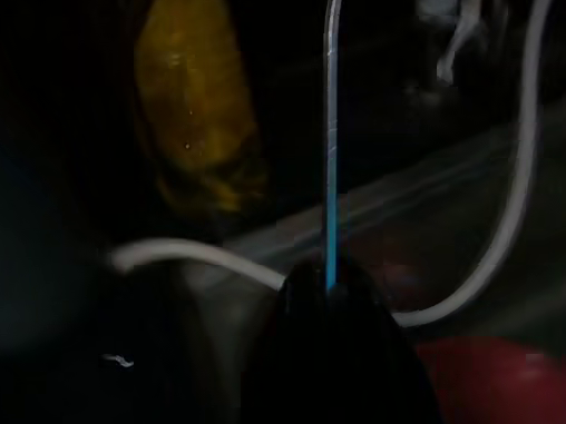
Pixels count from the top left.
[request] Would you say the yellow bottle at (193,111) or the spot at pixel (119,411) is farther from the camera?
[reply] The yellow bottle at (193,111)
